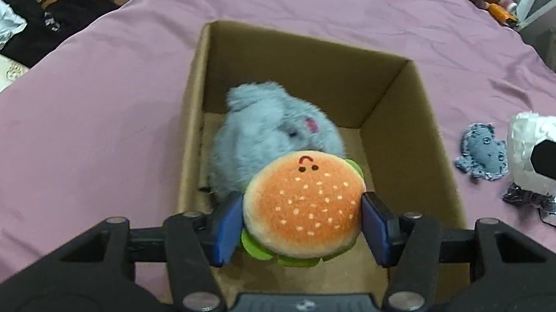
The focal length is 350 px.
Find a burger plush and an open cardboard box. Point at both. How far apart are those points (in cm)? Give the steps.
Burger plush: at (302, 210), depth ≈ 13.6 cm
Open cardboard box: at (420, 131), depth ≈ 23.4 cm
Gap across the image ≈ 8.6 cm
Depth gap = 23.4 - 13.6 = 9.8 cm
Total distance = √(gap across the image² + depth gap²) = √(8.6² + 9.8²) = 13.0 cm
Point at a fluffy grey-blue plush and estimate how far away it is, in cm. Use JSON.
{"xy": [270, 126], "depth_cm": 21.1}
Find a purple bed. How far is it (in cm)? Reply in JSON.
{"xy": [119, 103], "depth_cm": 25.6}
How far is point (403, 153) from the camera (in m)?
0.250
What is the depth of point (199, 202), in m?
0.234
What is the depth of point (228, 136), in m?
0.213
